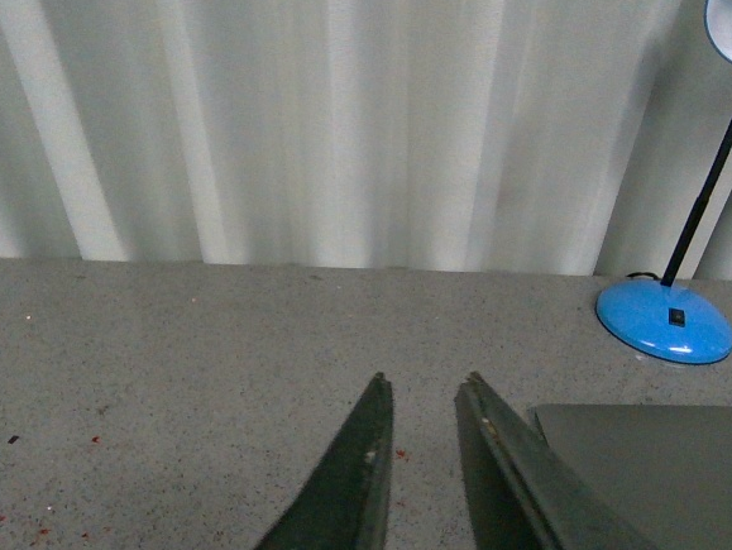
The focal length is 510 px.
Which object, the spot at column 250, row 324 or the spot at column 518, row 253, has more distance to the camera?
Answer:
The spot at column 518, row 253
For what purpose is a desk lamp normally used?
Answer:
Providing light
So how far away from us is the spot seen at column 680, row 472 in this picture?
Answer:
37.8 cm
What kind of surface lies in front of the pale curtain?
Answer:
A speckled grey-brown surface
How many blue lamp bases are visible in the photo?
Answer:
There is one blue lamp base.
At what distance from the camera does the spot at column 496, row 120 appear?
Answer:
53.5 cm
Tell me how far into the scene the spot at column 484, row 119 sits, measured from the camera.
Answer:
53.1 cm
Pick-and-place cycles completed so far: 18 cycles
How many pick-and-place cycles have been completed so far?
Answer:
18 cycles
